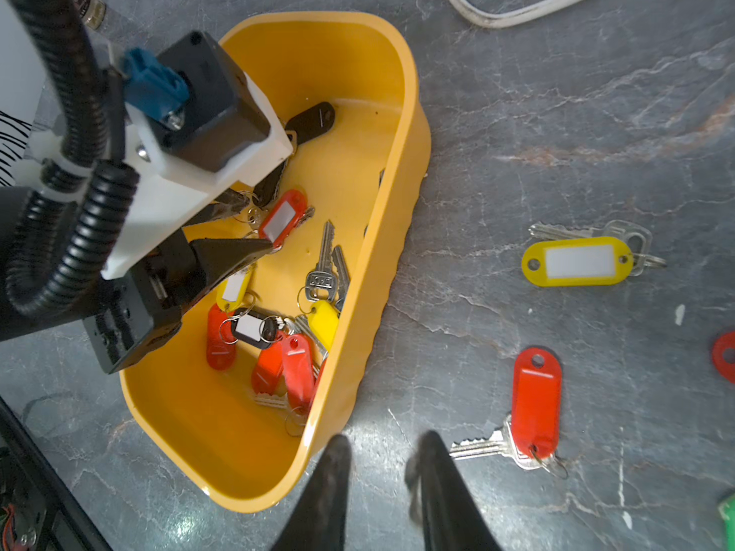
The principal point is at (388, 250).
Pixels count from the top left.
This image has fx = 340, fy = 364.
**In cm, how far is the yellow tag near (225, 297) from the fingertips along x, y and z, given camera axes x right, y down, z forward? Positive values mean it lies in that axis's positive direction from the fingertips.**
(-12.2, -1.6, 16.1)

